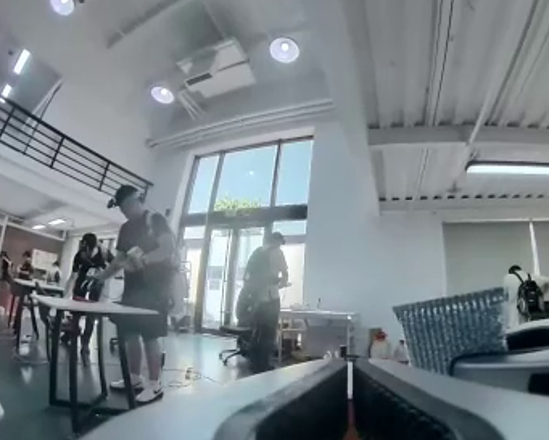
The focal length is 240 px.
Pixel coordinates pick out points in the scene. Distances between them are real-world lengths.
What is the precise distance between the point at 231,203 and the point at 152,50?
394.6 centimetres

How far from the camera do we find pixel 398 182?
3.20 metres

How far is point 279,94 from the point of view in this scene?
4.97m

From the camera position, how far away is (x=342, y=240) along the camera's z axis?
3876mm

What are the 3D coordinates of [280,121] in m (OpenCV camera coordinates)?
(0.077, -2.113, 5.117)

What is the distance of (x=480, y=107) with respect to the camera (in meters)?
1.58

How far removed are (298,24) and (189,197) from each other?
14.769 feet

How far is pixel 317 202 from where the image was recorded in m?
4.28

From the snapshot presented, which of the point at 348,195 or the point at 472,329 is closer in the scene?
the point at 472,329

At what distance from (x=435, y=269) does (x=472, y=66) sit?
289.2cm

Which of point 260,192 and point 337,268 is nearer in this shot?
point 337,268

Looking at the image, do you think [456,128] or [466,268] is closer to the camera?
[456,128]

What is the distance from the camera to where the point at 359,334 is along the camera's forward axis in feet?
10.67

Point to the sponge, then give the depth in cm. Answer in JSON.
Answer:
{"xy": [453, 326], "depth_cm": 13.8}

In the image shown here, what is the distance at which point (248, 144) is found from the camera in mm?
5886

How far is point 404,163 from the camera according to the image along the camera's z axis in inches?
107.90

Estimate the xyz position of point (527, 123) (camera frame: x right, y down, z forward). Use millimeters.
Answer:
(2348, -1030, 1443)

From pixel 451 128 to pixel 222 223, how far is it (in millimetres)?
4724
